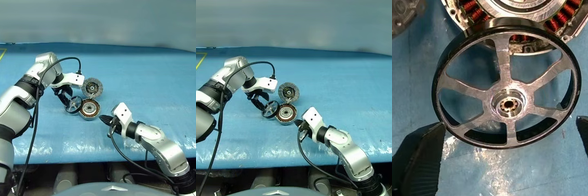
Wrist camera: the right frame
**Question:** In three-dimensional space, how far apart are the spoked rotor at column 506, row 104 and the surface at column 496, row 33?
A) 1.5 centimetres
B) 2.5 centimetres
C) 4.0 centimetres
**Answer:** C)

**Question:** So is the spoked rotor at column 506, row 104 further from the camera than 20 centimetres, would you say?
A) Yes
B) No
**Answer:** B)

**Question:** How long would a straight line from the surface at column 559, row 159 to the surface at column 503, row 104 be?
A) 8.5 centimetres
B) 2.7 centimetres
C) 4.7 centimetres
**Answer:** A)

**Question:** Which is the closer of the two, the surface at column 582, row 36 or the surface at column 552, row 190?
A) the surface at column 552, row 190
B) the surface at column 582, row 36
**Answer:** B)

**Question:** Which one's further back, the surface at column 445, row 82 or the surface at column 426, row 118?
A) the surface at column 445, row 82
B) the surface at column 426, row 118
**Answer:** B)

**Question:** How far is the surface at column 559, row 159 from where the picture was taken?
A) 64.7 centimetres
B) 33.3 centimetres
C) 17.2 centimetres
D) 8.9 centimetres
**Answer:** C)

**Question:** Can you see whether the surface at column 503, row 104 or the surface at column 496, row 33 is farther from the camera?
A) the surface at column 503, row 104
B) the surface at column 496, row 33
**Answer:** A)

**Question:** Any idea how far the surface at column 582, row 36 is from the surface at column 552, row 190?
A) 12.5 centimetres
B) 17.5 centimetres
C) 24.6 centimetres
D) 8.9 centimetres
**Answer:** A)

